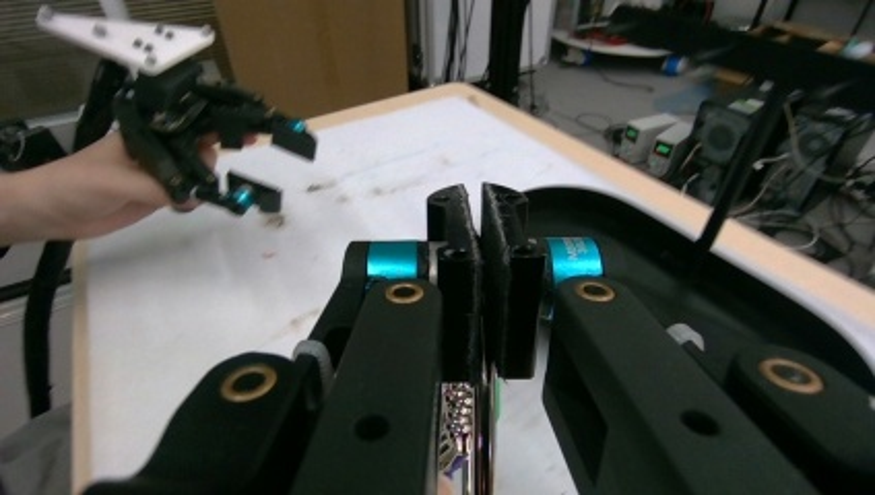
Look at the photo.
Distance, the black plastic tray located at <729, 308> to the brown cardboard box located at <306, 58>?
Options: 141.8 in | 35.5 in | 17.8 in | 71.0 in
71.0 in
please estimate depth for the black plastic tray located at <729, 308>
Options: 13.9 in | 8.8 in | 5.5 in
13.9 in
